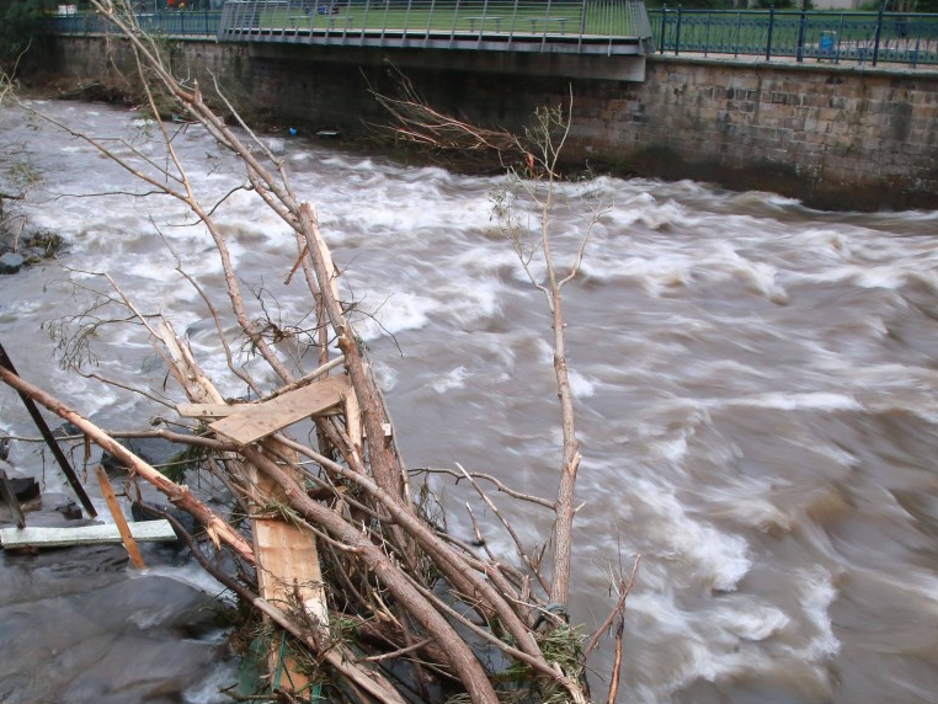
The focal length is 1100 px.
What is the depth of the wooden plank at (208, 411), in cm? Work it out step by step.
Endpoints: (178, 402), (250, 405)
Actual size ≈ 32.2 cm
Size in pixels = √((250 − 178)² + (405 − 402)²) = 72 px
Distance from the camera = focal length × actual size ÷ size in pixels = 1100 × 32.2 ÷ 72 = 491.9 cm
